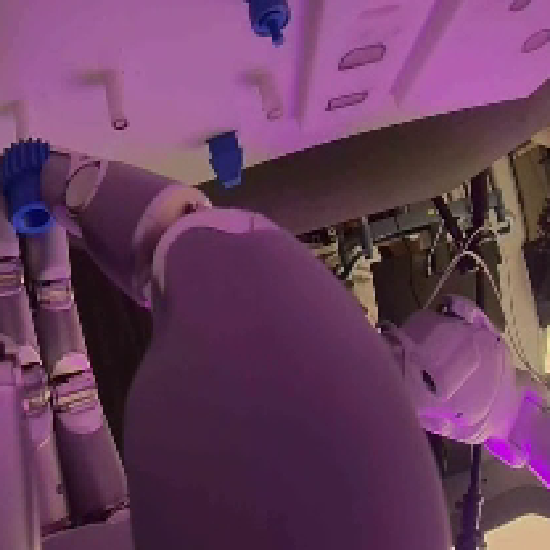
[INFO] camera depth of point (226, 35): 13.8 centimetres
[INFO] point (70, 56) depth value: 11.0 centimetres
[INFO] distance from camera to point (329, 51): 15.9 centimetres
[INFO] spatial distance point (70, 56) to point (427, 62): 17.8 centimetres
[INFO] estimated depth of point (204, 48): 14.1 centimetres
[INFO] nearer the camera, point (138, 125) or point (43, 33): point (43, 33)
[INFO] depth at point (427, 62): 18.5 centimetres
[INFO] point (138, 125) distance from point (43, 33): 8.0 centimetres
